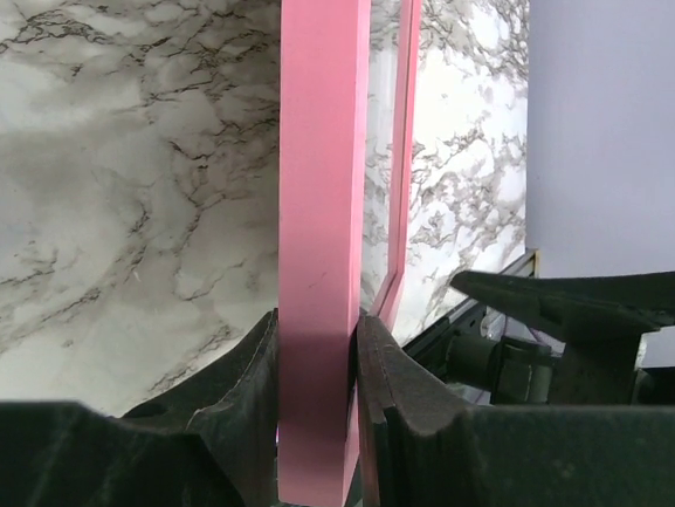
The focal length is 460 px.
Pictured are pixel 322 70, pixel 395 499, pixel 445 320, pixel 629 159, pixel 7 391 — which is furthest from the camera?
pixel 629 159

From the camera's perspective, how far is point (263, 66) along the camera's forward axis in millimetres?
322

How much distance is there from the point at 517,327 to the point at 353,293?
665 mm

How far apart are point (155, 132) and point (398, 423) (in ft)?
0.835

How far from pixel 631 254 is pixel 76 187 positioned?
72.1 centimetres

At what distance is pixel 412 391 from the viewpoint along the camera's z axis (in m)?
0.083

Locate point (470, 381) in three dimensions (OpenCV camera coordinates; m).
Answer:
(0.160, 0.153, 0.541)

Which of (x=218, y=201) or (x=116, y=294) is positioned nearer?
(x=116, y=294)

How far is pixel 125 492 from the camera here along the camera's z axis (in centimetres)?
4.2

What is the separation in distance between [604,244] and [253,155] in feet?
1.971

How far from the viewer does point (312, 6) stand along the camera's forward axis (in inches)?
4.57

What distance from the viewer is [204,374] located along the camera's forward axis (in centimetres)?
9.3

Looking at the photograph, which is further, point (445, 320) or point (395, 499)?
point (445, 320)

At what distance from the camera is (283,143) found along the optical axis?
12.2 cm

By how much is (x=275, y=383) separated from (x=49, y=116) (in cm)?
19.6

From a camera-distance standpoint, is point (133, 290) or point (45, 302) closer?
point (45, 302)

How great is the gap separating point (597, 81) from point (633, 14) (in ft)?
0.276

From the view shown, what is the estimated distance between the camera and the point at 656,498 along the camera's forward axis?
0.030 metres

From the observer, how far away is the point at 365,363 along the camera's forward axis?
9.9cm

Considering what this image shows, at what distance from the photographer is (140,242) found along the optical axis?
27.0 cm

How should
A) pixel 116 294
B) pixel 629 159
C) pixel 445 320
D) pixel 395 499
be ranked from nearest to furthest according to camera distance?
pixel 395 499, pixel 116 294, pixel 445 320, pixel 629 159

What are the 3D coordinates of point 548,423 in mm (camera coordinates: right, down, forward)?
(16, 13, 33)

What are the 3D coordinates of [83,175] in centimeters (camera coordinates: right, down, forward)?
(-13.4, -4.1, 24.3)
